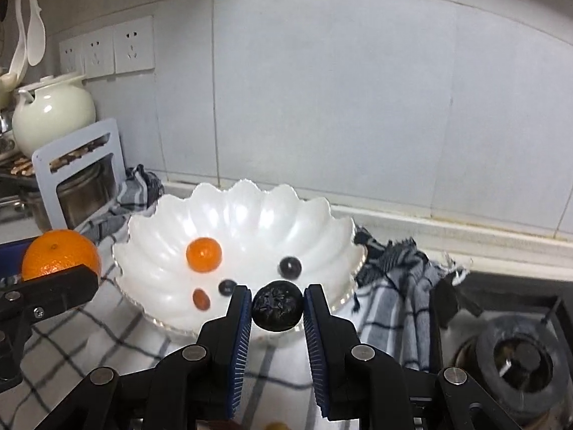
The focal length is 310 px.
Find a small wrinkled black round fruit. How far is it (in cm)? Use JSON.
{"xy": [279, 301], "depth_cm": 11.8}
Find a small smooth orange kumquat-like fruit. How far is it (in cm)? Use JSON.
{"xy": [203, 253], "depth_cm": 36.5}
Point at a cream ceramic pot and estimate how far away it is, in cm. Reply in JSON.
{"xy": [53, 108], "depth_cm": 36.5}
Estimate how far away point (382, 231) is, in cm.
44.6
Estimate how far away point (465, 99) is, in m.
0.335
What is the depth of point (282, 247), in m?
0.423
